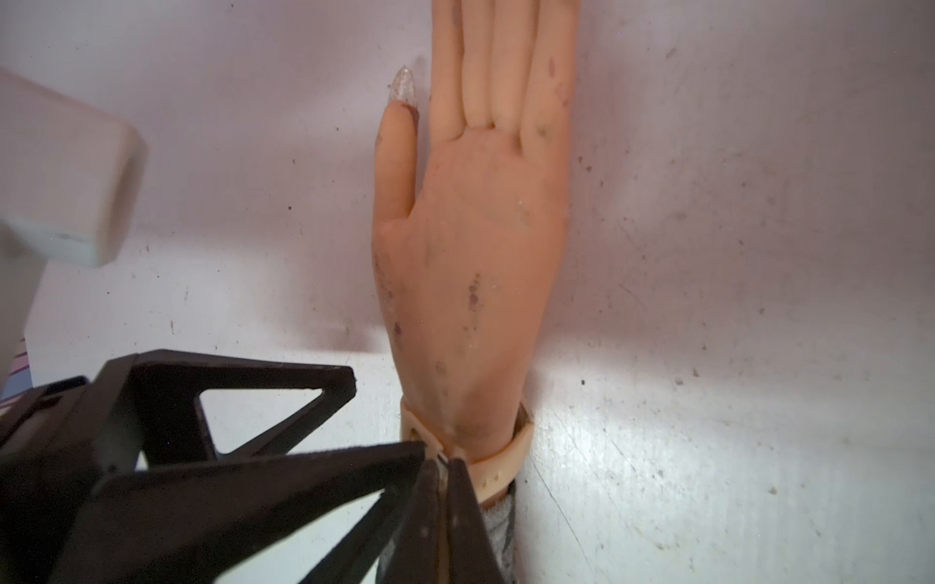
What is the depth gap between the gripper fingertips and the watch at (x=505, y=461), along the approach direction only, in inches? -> 0.8 inches
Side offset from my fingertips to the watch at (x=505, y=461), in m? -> right by 0.018 meters
